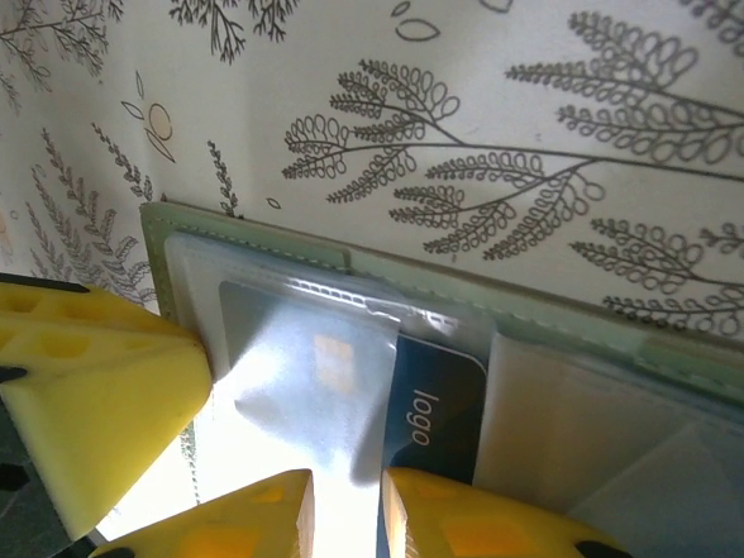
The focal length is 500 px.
Operator: Estimate from the photo: is the blue credit card near x=433, y=405 within 2 inches of the gripper's fingertips in a straight line?
1: Yes 2: No
Robot: 1
Operator: Measured against the pale green card holder near x=157, y=241, does the blue credit card near x=433, y=405 sit left or right in the frame?
1: right 2: left
Robot: 1
Operator: what vertical direction in the picture gets the gripper away from the pale green card holder near x=157, y=241, down or up?
1: up 2: down
Robot: 2
